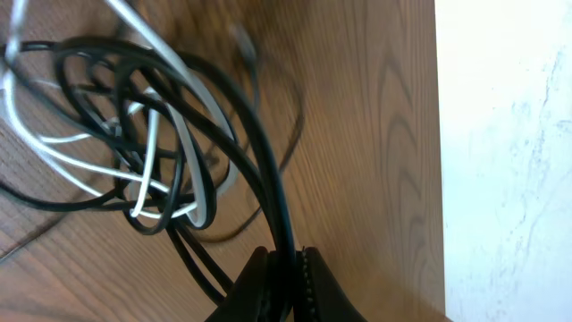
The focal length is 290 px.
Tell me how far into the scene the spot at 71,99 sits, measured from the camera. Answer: 8.2 inches
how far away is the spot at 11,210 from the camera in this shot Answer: 8.4 inches
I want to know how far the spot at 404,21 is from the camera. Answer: 14.4 inches
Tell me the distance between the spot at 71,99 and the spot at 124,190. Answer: 3.2 inches
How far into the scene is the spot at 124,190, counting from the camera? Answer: 9.8 inches
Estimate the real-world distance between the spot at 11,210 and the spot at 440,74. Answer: 20.5 inches
